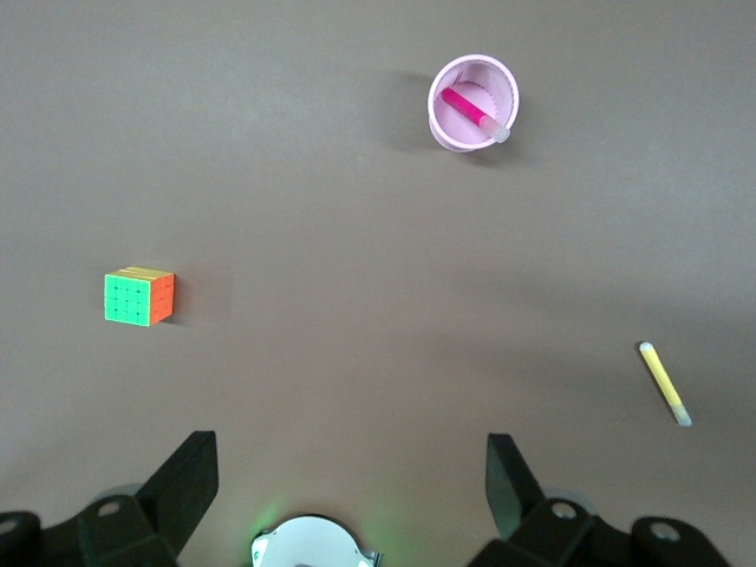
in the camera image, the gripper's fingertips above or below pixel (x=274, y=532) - above
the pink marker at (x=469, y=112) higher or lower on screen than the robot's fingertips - higher
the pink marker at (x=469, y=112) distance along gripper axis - 13.7 inches
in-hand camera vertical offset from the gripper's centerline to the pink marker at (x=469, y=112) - 8.7 inches up
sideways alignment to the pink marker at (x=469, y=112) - 4.1 inches to the right
